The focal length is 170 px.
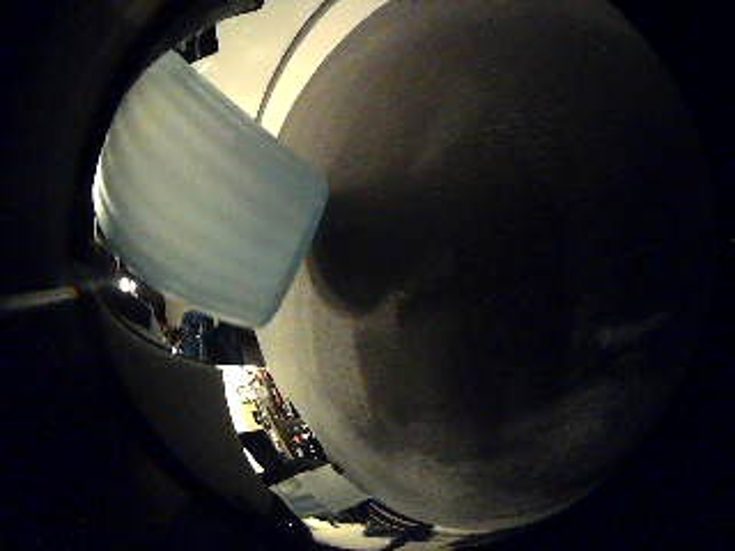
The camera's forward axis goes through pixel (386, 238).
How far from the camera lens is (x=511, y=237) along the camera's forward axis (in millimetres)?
39

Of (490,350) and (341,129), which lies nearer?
(490,350)

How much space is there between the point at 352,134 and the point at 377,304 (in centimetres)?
10.1

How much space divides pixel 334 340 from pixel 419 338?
5.6cm

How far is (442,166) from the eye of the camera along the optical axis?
0.182 ft

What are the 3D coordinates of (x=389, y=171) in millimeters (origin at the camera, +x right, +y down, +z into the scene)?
(-4, -27, 72)

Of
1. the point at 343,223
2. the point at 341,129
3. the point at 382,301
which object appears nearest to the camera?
the point at 382,301

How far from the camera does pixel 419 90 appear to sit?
6.9 centimetres

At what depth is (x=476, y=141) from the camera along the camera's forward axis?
1.89 inches

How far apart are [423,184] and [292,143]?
0.990ft

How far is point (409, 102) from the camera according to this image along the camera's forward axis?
7.2cm

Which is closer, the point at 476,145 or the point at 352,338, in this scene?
the point at 476,145

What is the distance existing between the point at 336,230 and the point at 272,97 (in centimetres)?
97.9

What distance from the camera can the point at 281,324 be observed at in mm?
155

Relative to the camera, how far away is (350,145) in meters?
0.101

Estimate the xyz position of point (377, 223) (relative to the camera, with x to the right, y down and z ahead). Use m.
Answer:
(-0.008, -0.004, 0.071)

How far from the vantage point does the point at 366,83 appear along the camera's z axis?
0.359 feet

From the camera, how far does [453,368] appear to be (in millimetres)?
41

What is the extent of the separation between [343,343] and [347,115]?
14.8cm

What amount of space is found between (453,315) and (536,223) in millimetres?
32

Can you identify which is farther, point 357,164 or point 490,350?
point 357,164

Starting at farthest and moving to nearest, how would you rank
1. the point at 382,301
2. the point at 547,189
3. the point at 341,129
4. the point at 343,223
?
the point at 341,129 > the point at 343,223 > the point at 382,301 > the point at 547,189

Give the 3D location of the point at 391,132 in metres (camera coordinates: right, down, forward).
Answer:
(-0.003, -0.048, 0.076)
